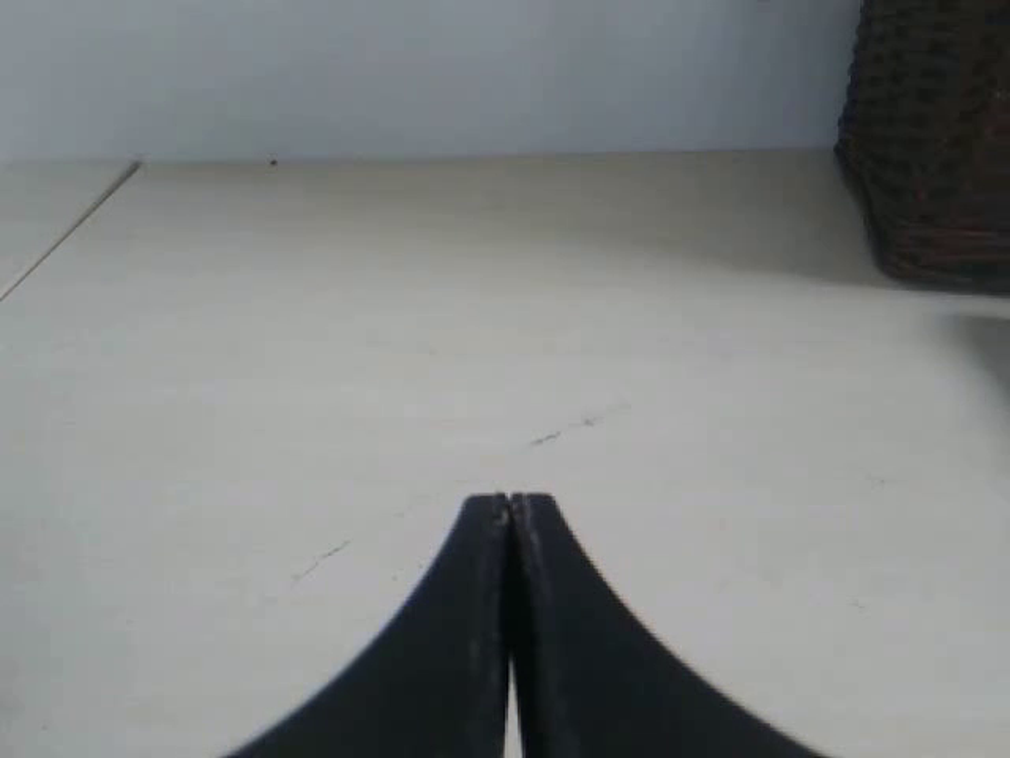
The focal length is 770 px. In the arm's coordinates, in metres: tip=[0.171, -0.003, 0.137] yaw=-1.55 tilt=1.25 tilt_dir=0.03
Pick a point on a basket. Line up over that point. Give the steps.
Basket: at (923, 127)
Going straight down, the gripper lands: below the image
Offset right in the image ≈ 0.237 m
Offset up in the image ≈ 0.353 m
Image right, in the arm's axes = (cos(yaw), sin(yaw)) = (cos(-1.55), sin(-1.55)) = (0.021, -1.000)
Image up, in the arm's axes = (-sin(yaw), cos(yaw)) = (1.000, 0.021)
Move = offset right * image right + offset up * image up = 0.237 * (0.021, -1.000) + 0.353 * (1.000, 0.021) = (0.358, -0.230) m
Goal = tip + move = (0.171, -0.003) + (0.358, -0.230) = (0.529, -0.233) m
Length of the move = sqrt(0.358^2 + (-0.230)^2) = 0.426 m
Lined up already (within 0.02 m)? 0.426 >= 0.02, so no
